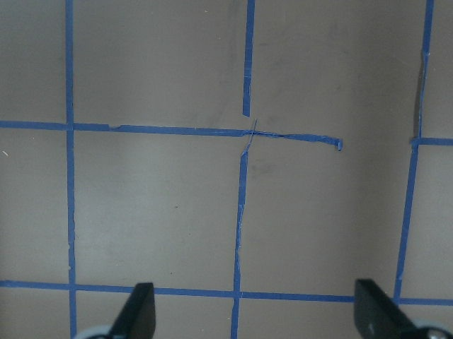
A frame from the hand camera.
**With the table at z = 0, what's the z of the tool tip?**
30.6 centimetres.

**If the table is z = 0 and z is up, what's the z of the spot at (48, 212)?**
0.0 centimetres.

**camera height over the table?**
45.7 centimetres.

